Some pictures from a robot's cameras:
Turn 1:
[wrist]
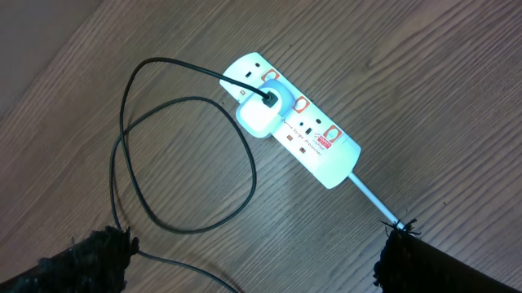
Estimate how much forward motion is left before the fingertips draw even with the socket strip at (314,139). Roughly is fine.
Approximately 9 inches

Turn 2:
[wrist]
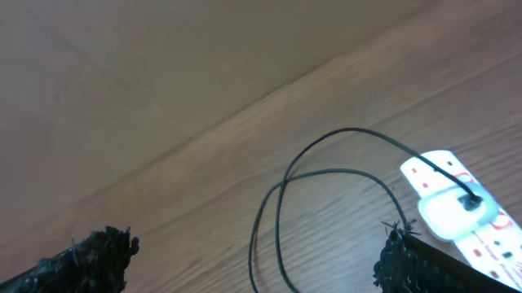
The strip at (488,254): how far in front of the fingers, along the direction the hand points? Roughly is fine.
Approximately 5 inches

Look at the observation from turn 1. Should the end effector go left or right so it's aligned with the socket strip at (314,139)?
Right

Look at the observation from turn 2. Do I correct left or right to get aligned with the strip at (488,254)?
Right

